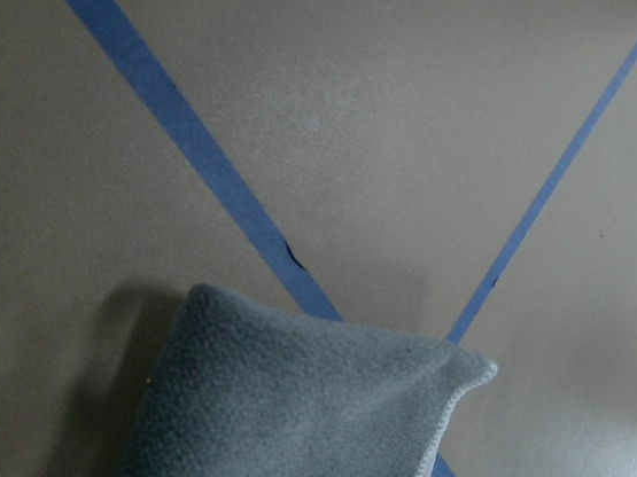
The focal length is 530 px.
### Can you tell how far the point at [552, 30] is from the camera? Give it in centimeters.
Roughly 26.5 cm from the viewpoint.

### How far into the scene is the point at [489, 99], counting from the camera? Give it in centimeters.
Roughly 23.8 cm from the viewpoint.

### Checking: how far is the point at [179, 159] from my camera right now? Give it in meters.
Looks like 0.150 m.

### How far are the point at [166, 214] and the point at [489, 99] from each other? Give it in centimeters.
Roughly 15.8 cm in a straight line.

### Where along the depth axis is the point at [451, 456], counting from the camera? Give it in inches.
Looks like 10.1 in.

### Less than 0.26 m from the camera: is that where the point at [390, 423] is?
yes

